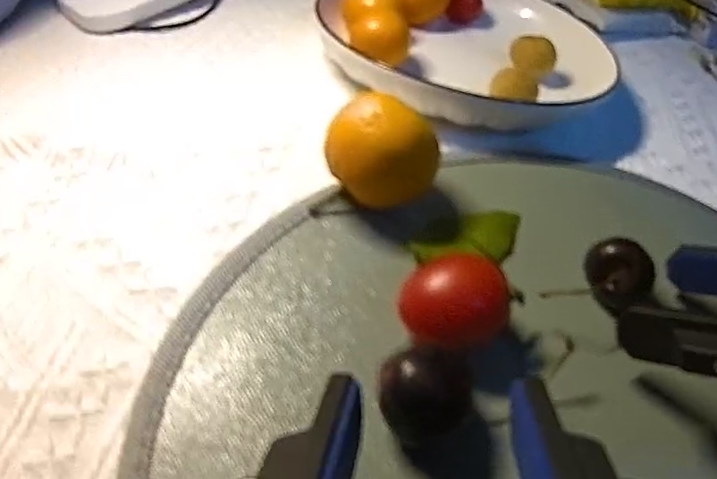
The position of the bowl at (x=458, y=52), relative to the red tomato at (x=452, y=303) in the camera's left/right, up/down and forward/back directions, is 1 cm to the right, 14 cm up and 16 cm forward.
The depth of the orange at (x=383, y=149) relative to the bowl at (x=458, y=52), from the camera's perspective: closer.
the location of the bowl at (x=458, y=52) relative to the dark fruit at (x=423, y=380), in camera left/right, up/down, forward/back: 2 cm to the right, 16 cm up and 18 cm forward
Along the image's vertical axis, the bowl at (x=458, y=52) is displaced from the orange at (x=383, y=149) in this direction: up.
